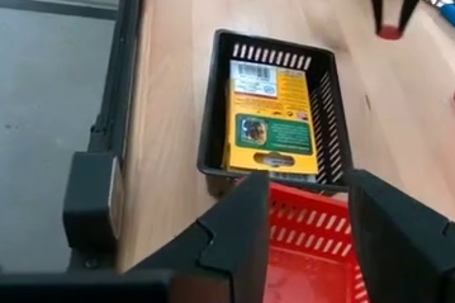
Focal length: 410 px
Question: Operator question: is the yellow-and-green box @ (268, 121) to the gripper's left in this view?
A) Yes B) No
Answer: A) Yes

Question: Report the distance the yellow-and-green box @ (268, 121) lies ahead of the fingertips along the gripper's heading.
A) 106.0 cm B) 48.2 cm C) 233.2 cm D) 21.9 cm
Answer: D) 21.9 cm

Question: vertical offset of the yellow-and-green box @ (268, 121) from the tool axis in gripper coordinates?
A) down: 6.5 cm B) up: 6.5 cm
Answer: A) down: 6.5 cm

